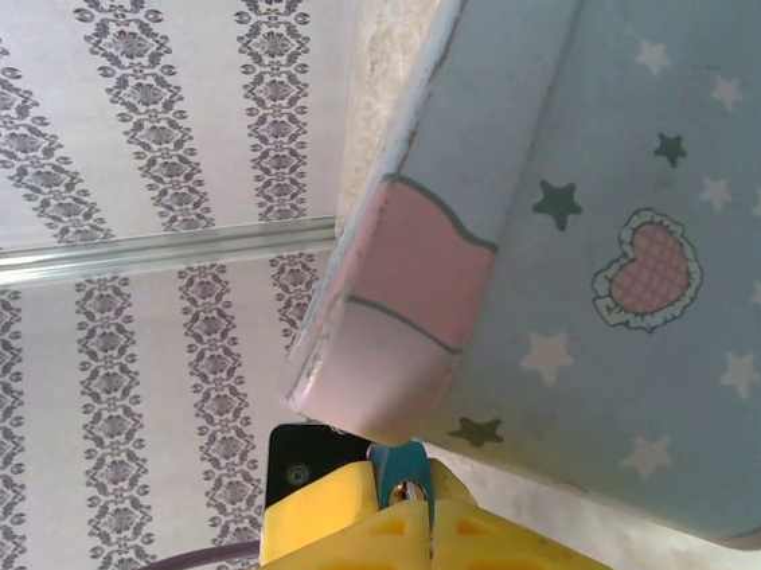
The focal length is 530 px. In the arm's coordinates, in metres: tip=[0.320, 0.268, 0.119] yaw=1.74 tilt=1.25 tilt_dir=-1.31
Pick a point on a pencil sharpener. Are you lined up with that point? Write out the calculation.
Pencil sharpener: pixel (401, 467)
Going straight down, the gripper lands: right of the picture
Error right in the picture ~ -0.020 m
Error up in the picture ~ -0.004 m
Picture right, in the arm's axes = (cos(yaw), sin(yaw)) = (cos(1.74), sin(1.74)) = (-0.168, 0.986)
Picture up, in the arm's axes = (-sin(yaw), cos(yaw)) = (-0.986, -0.168)
Move = error right * picture right + error up * picture up = -0.020 * (-0.168, 0.986) + (-0.004) * (-0.986, -0.168) = (0.007, -0.019) m
New position = tip + move = (0.320, 0.268) + (0.007, -0.019) = (0.327, 0.249) m
Distance to move = sqrt(0.007**2 + (-0.019)**2) = 0.02025 m
Lined up (within 0.02 m)? 0.02025 >= 0.02, so no
